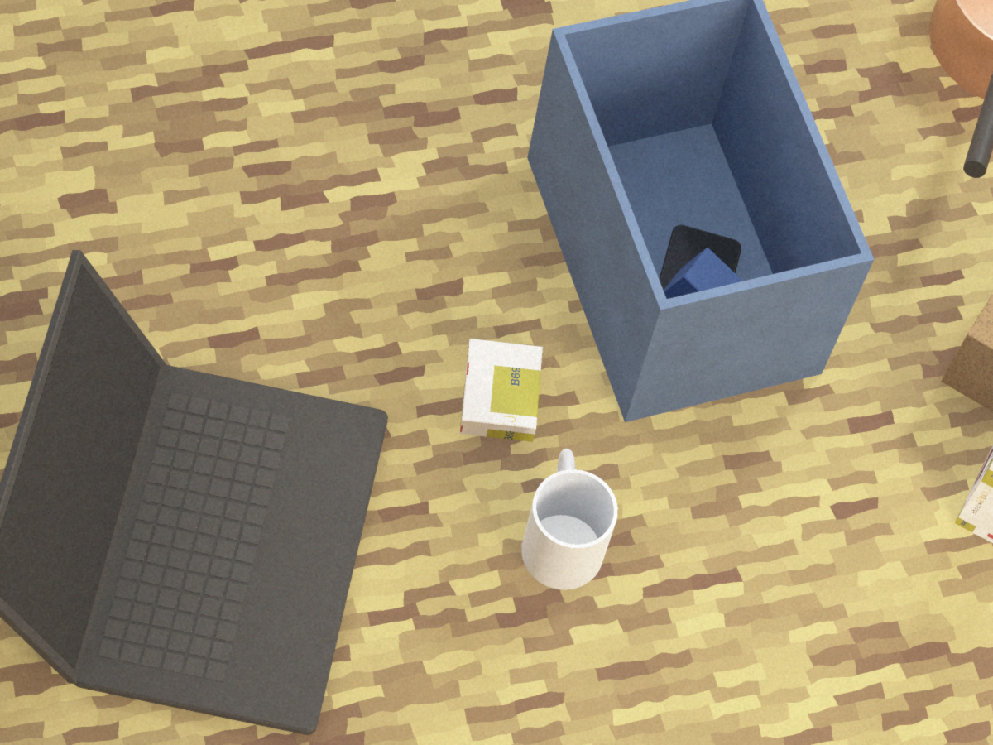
1. i need the depth for the mug at <568, 526>
Roughly is fine.
~2.3 metres
2. Find the depth of the laptop at <179, 522>. Roughly is fine.
~2.2 metres
3. What is the direct line distance between the mug at <568, 526> and the laptop at <179, 522>? Roughly is fine.
~0.4 metres
4. Please compute the straight-line distance between the surface at <451, 136> and the box at <501, 390>. Roughly is fine.
~0.3 metres
5. is the box at <501, 390> closer than 3.3 metres to the camera
yes
